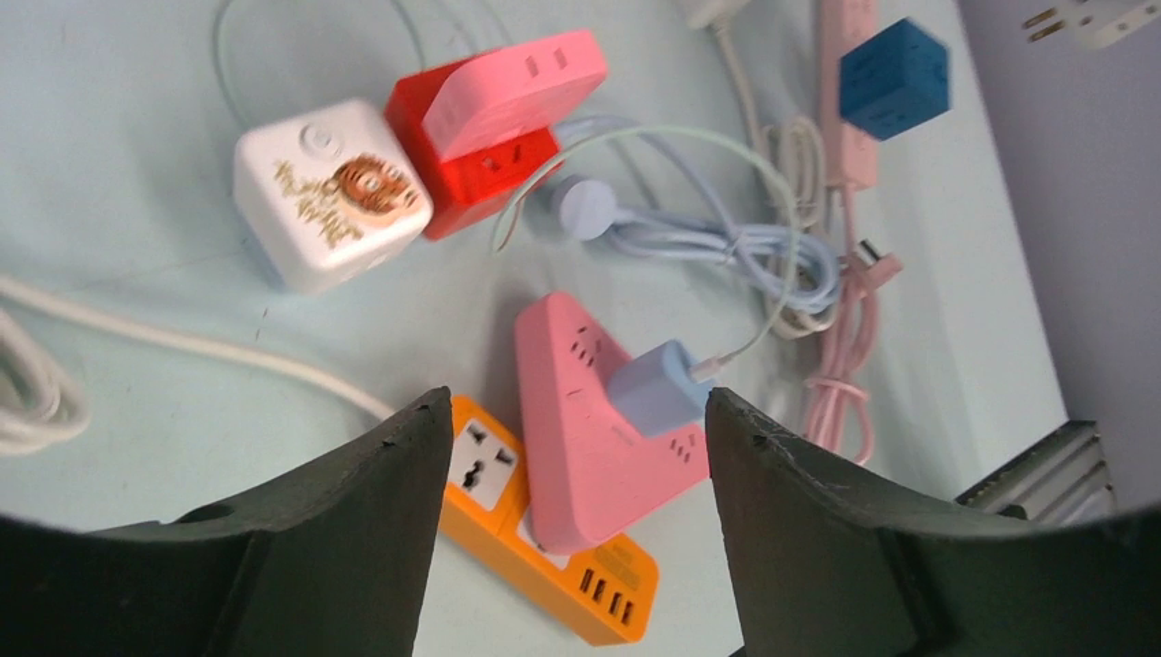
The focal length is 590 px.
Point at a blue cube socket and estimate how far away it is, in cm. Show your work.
Location: (893, 71)
Edge pixels: (872, 37), (915, 126)
Apparent size = √((915 - 872)² + (126 - 37)²) = 99 px
Actual size ≈ 7.8 cm
Depth = focal length · actual size / apparent size = 590 · 7.8 / 99 = 46.5 cm
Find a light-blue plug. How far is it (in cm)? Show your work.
Location: (659, 397)
Edge pixels: (629, 420), (693, 366)
Apparent size = √((693 - 629)² + (420 - 366)²) = 84 px
Actual size ≈ 4.6 cm
Depth = focal length · actual size / apparent size = 590 · 4.6 / 84 = 32.3 cm
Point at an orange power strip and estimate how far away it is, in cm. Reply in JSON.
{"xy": [594, 587], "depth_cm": 30.2}
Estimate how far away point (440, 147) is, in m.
0.229
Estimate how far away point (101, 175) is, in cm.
25.5
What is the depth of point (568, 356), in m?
0.311
